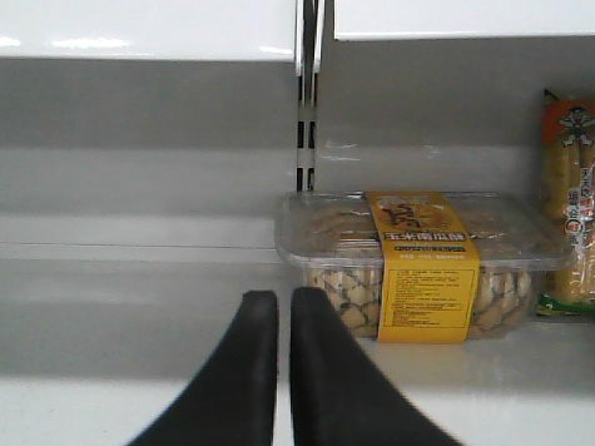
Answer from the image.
Query: need to line the fingers up with the yellow label at (432, 263), which way, left or right?
Result: The side of the gripper that the yellow label at (432, 263) is on is the right.
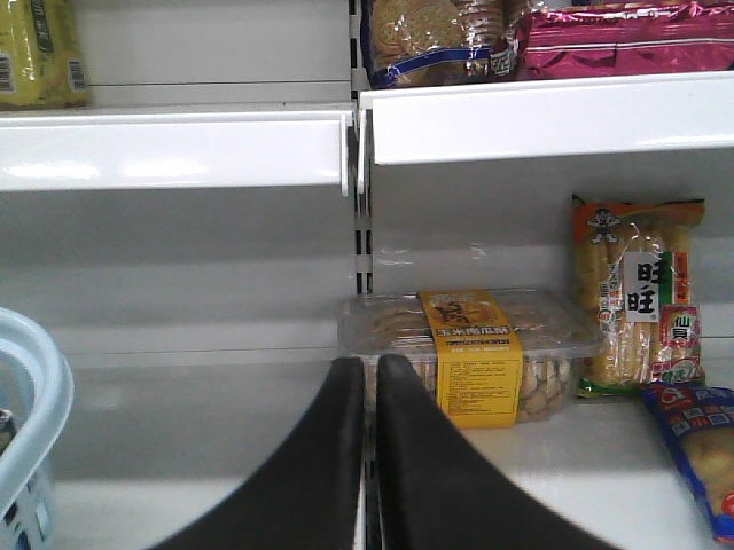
Query: need to line the fingers up with the yellow label at (477, 344), which way, left or right?
Result: The side of the gripper that the yellow label at (477, 344) is on is the right.
